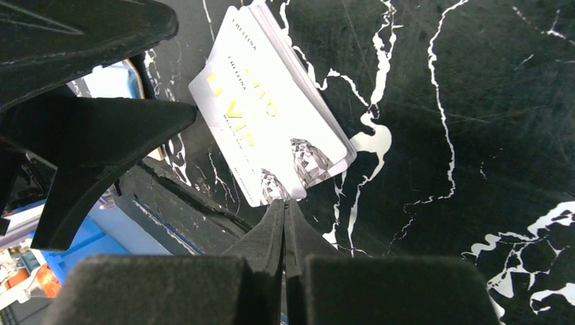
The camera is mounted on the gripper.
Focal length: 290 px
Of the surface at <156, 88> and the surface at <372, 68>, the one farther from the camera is the surface at <156, 88>.
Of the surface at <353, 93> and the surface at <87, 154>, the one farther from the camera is the surface at <87, 154>.
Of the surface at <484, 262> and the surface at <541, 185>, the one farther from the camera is the surface at <484, 262>.
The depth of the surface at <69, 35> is four inches.
